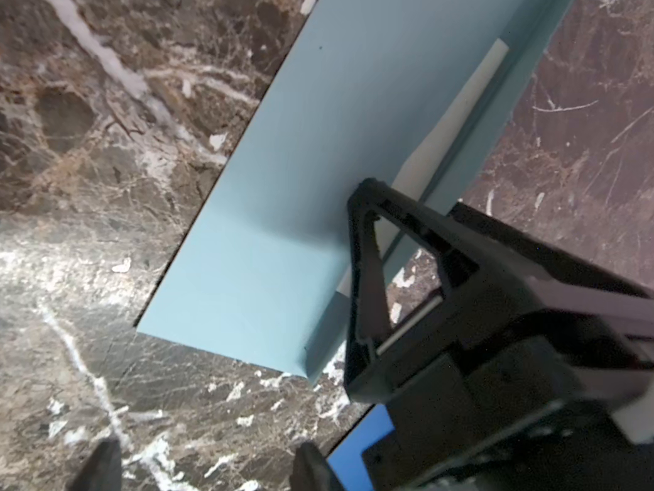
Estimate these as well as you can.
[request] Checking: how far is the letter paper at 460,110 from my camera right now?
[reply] 21.7 cm.
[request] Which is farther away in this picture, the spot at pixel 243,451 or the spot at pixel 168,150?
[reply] The spot at pixel 243,451.
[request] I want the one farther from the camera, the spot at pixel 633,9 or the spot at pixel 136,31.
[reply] The spot at pixel 633,9.
